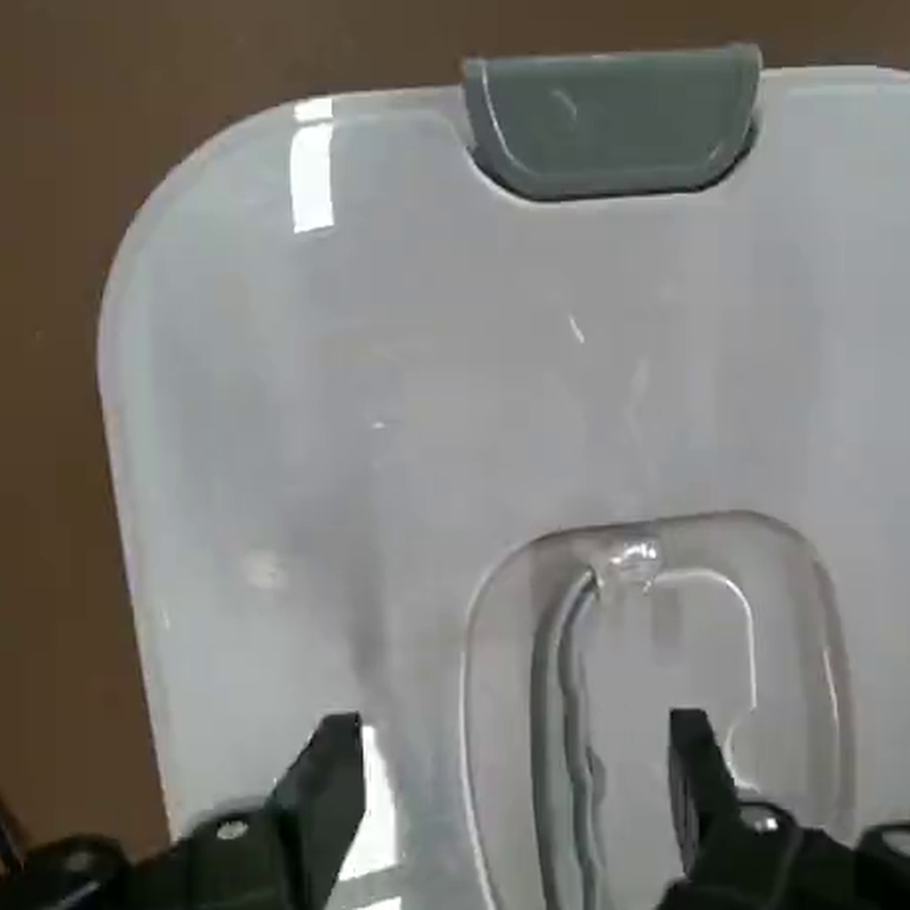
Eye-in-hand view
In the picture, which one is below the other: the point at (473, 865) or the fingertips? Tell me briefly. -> The point at (473, 865) appears below the fingertips in the picture.
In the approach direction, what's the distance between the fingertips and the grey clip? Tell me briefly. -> The grey clip: 24 mm.
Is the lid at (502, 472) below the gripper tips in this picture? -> No.
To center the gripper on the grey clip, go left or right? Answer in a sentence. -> I'm going with right.
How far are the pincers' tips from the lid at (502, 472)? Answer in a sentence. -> The fingertips are 57 mm from the lid.
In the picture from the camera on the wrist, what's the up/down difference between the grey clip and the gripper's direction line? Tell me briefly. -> Should be 126 mm up.
